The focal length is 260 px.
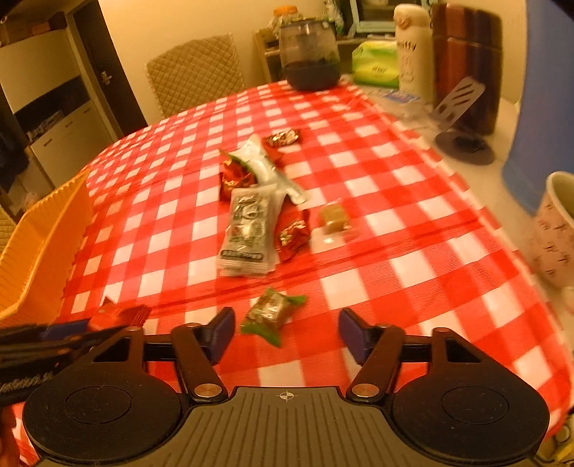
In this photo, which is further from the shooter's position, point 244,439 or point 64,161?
point 64,161

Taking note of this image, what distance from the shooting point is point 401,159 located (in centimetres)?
28.0

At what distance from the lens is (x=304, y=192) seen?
26.4 cm

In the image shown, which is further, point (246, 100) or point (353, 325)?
point (246, 100)

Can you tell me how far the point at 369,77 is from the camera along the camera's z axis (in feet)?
1.566

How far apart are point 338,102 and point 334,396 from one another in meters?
0.484

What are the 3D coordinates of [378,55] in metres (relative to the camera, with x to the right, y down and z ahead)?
(0.198, -0.412, 0.442)

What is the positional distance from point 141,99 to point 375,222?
156.9 cm

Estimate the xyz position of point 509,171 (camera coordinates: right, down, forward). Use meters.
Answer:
(0.252, -0.087, 0.214)

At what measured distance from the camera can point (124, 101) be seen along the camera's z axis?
2445mm

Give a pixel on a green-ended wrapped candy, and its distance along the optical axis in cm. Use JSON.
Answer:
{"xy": [271, 313], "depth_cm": 17.3}

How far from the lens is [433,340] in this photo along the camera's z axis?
0.078m

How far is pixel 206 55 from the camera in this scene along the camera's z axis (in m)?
0.945

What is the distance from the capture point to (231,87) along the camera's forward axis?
1065 millimetres

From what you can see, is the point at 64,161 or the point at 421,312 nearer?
the point at 421,312

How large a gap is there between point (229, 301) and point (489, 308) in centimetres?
19.8

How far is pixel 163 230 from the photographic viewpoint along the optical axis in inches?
11.13

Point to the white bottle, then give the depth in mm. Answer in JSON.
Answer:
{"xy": [412, 50], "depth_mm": 322}

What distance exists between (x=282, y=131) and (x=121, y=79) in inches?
127.93
